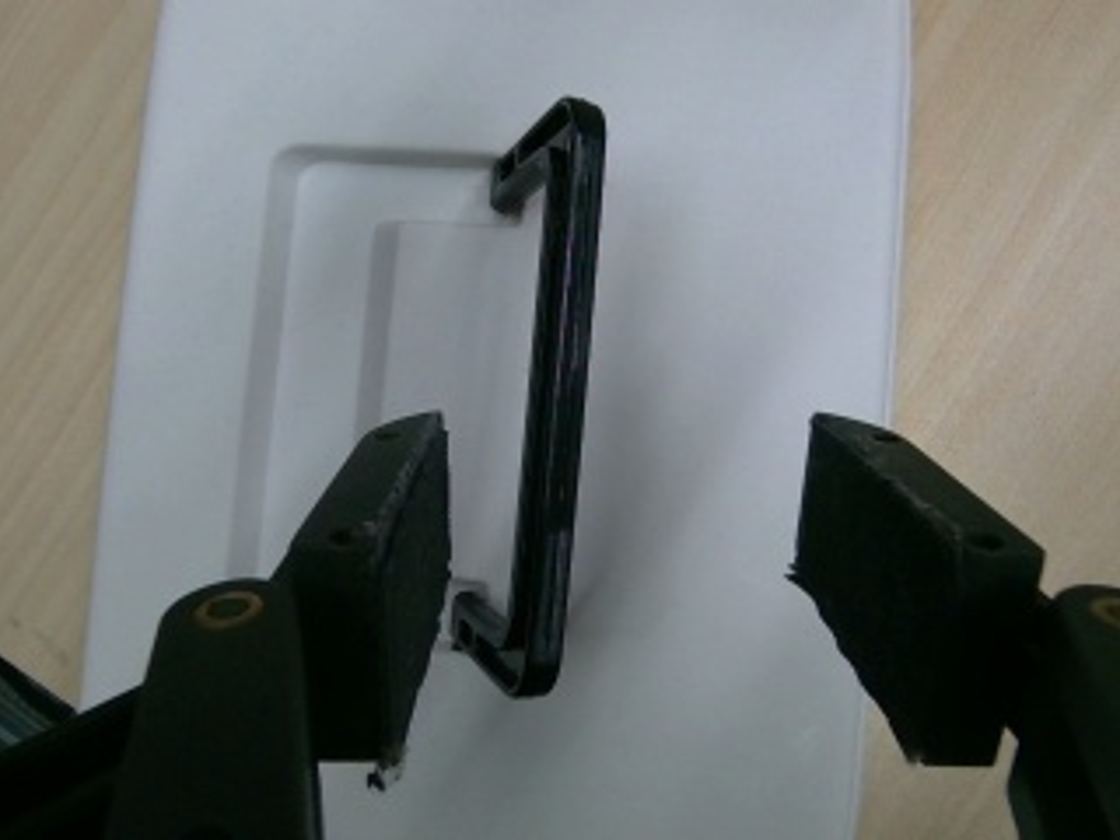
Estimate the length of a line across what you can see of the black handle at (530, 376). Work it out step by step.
Real span ≈ 10.5 cm
Edges: (502, 686), (555, 108)
Span in the image = √((555 - 502)² + (686 - 108)²) = 580 px
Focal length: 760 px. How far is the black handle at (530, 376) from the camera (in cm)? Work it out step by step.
Distance from the camera = focal length × real span / span in the image = 760 × 10.5 / 580 = 13.8 cm
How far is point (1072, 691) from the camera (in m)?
0.061
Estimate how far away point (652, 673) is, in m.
0.167
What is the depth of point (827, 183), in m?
0.169
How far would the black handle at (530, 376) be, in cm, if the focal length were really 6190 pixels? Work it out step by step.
Distance from the camera = focal length × real span / span in the image = 6190 × 10.5 / 580 = 112.1 cm
